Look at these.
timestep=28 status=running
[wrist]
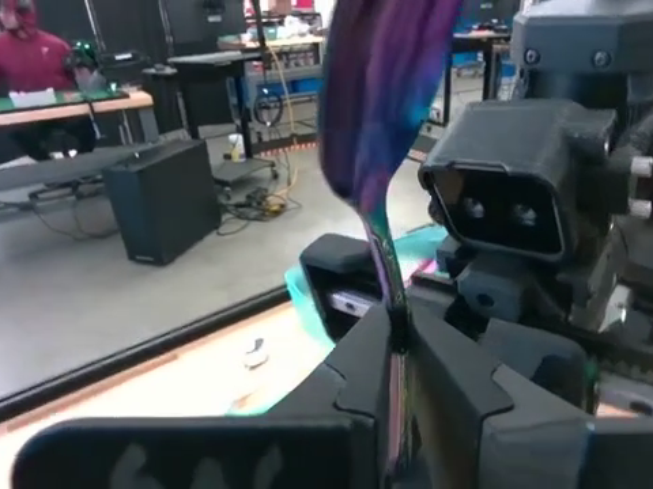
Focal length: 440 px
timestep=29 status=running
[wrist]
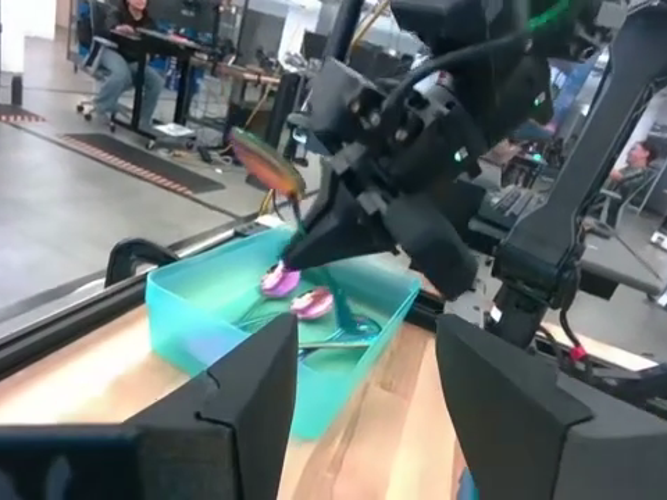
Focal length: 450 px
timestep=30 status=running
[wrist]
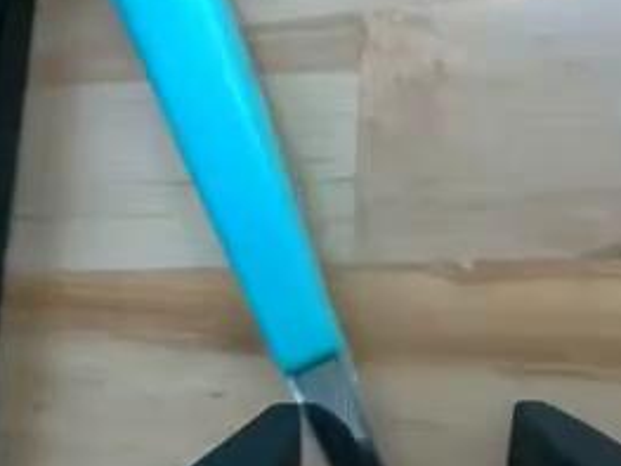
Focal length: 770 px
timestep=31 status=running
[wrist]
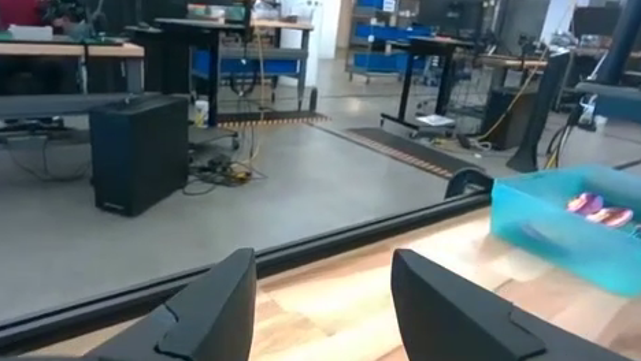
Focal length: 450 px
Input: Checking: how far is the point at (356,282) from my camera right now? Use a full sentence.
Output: The point at (356,282) has a depth from the camera of 0.43 meters.
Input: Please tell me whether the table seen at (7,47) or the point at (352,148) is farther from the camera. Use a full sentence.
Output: Between the table seen at (7,47) and the point at (352,148), the one lying at greater depth is the point at (352,148).
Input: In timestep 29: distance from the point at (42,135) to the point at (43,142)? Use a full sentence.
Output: The distance separating the point at (42,135) and the point at (43,142) is roughly 0.21 meters.
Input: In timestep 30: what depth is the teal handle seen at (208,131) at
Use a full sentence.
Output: The teal handle seen at (208,131) has a depth from the camera of 0.10 meters.
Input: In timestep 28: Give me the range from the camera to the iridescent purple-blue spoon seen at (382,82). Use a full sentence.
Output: The distance from the camera to the iridescent purple-blue spoon seen at (382,82) comes out to 0.08 meters.
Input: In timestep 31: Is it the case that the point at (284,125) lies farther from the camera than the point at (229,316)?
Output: Yes.
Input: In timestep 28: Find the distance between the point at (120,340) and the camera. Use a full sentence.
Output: The estimated depth of the point at (120,340) from the camera is 1.96 meters.
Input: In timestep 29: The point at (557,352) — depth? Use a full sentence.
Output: The point at (557,352) sits 0.54 meters from the camera.
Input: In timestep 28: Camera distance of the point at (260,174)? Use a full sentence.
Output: The distance from the camera to the point at (260,174) is 3.75 meters.
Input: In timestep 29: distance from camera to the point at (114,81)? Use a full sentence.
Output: The range from the camera to the point at (114,81) is 4.10 meters.
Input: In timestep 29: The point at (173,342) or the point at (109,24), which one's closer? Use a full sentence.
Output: Between the point at (109,24) and the point at (173,342), the one that comes first in depth is the point at (173,342).
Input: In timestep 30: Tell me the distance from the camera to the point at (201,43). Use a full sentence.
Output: The point at (201,43) has a depth from the camera of 0.10 meters.
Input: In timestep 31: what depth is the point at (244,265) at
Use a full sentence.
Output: The point at (244,265) appears at a camera distance of 0.09 meters.
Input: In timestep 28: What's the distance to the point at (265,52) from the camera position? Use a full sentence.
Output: The estimated depth of the point at (265,52) from the camera is 3.30 meters.
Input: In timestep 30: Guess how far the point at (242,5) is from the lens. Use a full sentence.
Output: The depth of the point at (242,5) is 0.12 meters.
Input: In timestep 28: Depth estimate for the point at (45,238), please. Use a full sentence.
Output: The point at (45,238) appears at a camera distance of 2.97 meters.
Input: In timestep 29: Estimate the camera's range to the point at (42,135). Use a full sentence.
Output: The estimated depth of the point at (42,135) from the camera is 3.55 meters.
